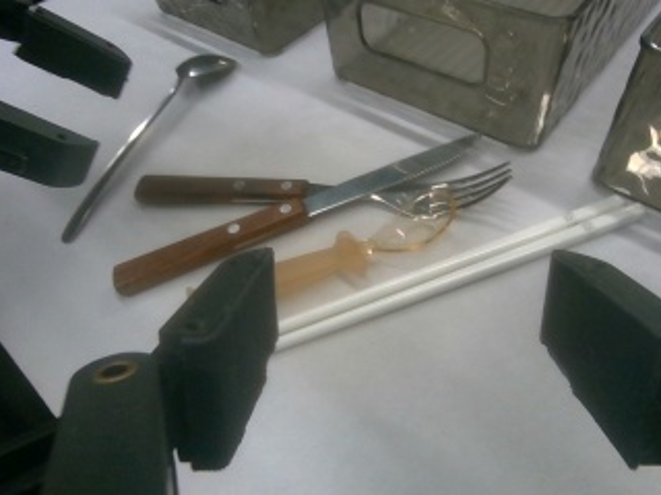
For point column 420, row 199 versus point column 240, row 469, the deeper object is point column 420, row 199.
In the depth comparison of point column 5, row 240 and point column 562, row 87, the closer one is point column 562, row 87.
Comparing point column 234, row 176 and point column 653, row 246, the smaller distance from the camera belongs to point column 653, row 246.
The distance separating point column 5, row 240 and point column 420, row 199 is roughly 23cm.
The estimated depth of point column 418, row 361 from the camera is 18cm.
